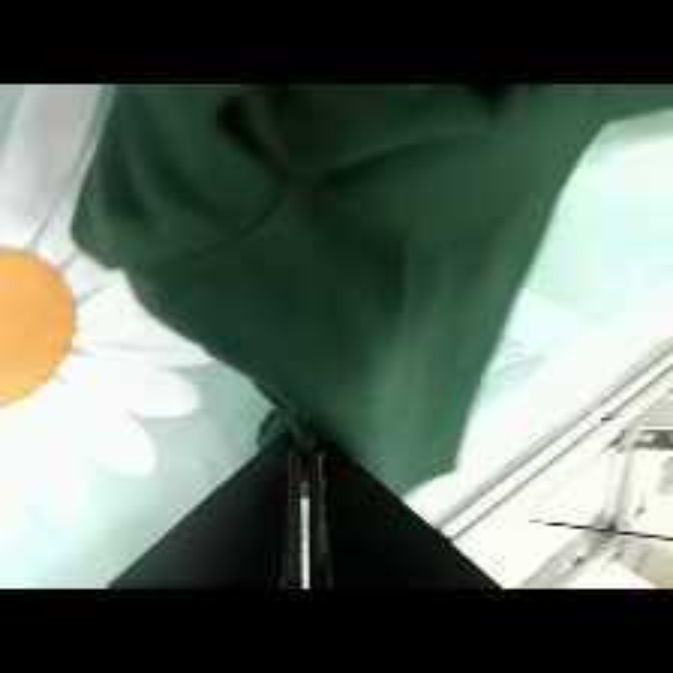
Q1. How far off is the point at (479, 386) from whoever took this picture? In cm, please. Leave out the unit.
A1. 27.6

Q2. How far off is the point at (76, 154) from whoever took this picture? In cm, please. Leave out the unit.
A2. 14.4

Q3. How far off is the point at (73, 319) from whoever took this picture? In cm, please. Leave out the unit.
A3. 16.4

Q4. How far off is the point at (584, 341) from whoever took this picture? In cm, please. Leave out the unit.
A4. 31.4

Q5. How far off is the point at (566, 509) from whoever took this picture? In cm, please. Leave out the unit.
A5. 39.6

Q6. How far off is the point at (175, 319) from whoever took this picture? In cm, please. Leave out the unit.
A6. 18.0

